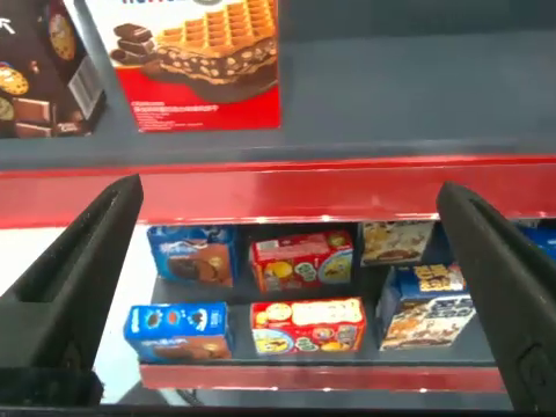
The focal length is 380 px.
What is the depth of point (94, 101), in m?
0.250
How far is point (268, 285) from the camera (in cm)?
58.4
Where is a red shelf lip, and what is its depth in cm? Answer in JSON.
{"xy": [535, 185], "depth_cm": 21.9}
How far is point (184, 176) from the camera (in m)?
0.226
